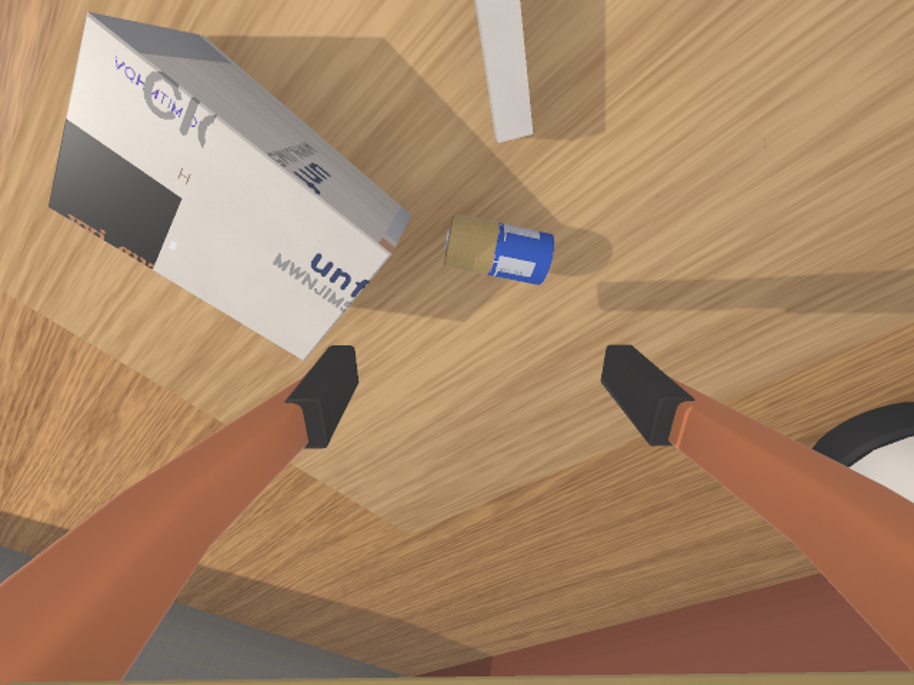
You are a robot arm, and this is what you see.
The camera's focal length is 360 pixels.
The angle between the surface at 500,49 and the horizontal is 0 degrees.
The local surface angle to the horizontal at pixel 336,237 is 0 degrees.
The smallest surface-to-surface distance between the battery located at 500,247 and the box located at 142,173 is 2 centimeters.
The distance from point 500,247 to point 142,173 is 14 centimeters.
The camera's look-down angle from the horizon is 55 degrees.
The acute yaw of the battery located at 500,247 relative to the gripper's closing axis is 11 degrees.
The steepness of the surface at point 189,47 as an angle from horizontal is 90 degrees.
